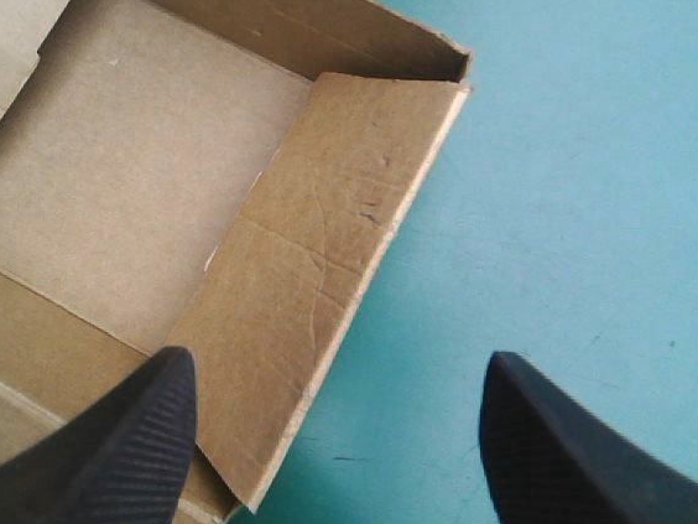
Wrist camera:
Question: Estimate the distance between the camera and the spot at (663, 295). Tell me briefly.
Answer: I'd say 31.8 centimeters.

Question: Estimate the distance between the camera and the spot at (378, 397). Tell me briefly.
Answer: I'd say 32.2 centimeters.

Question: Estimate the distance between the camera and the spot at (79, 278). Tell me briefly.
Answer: I'd say 31.5 centimeters.

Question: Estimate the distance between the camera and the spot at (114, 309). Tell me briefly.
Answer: I'd say 31.4 centimeters.

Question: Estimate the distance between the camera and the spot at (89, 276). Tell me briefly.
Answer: I'd say 31.5 centimeters.

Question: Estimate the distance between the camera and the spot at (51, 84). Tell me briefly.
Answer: I'd say 32.1 centimeters.

